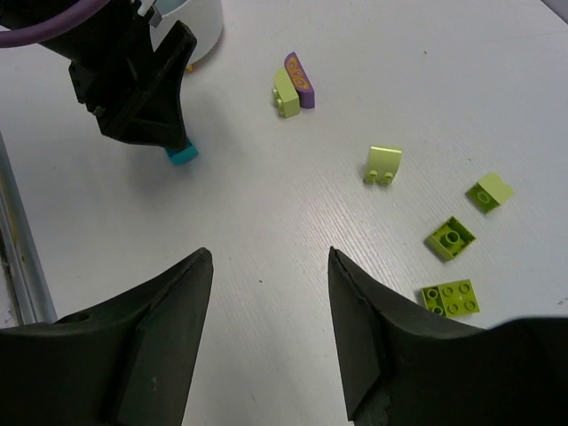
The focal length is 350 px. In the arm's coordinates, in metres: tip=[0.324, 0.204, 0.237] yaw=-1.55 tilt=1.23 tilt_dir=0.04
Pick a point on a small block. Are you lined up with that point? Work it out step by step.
Small block: pixel (383, 159)
Spot straight below the gripper: (293, 307)
Error right in the picture: about 0.095 m
Error up in the picture: about 0.141 m
Picture right, in the arm's axes = (cos(yaw), sin(yaw)) = (cos(-1.55), sin(-1.55)) = (0.021, -1.000)
Picture up, in the arm's axes = (-sin(yaw), cos(yaw)) = (1.000, 0.021)
Move = error right * picture right + error up * picture up = 0.095 * (0.021, -1.000) + 0.141 * (1.000, 0.021) = (0.143, -0.092) m
New position = tip + move = (0.324, 0.204) + (0.143, -0.092) = (0.467, 0.112) m
Length of the move = sqrt(0.143^2 + (-0.092)^2) = 0.170 m
Lined up (within 0.02 m)? 0.170 >= 0.02, so no
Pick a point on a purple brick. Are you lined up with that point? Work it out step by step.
Purple brick: pixel (293, 66)
Spot straight below the gripper: (293, 307)
Error right in the picture: about 0.004 m
Error up in the picture: about 0.273 m
Picture right, in the arm's axes = (cos(yaw), sin(yaw)) = (cos(-1.55), sin(-1.55)) = (0.021, -1.000)
Picture up, in the arm's axes = (-sin(yaw), cos(yaw)) = (1.000, 0.021)
Move = error right * picture right + error up * picture up = 0.004 * (0.021, -1.000) + 0.273 * (1.000, 0.021) = (0.273, 0.002) m
New position = tip + move = (0.324, 0.204) + (0.273, 0.002) = (0.597, 0.206) m
Length of the move = sqrt(0.273^2 + 0.002^2) = 0.273 m
Lined up (within 0.02 m)? 0.273 >= 0.02, so no
